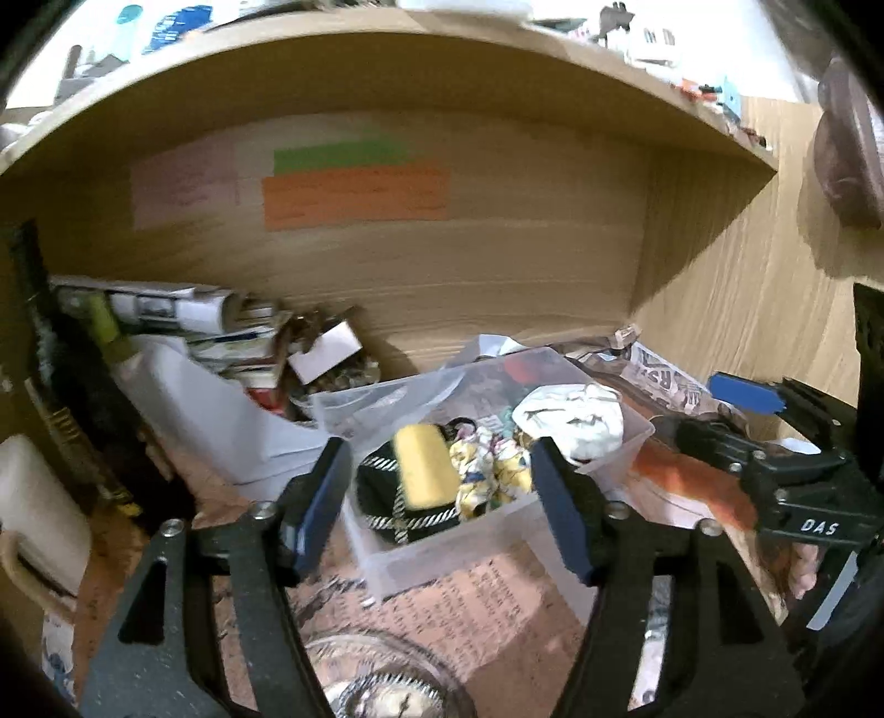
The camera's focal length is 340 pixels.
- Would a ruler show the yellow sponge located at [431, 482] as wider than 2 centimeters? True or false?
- True
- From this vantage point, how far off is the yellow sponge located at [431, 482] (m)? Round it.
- 0.23 meters
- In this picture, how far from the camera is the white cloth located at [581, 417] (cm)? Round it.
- 24 centimeters
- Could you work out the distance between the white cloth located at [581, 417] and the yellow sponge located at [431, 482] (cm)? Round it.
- 12 centimeters
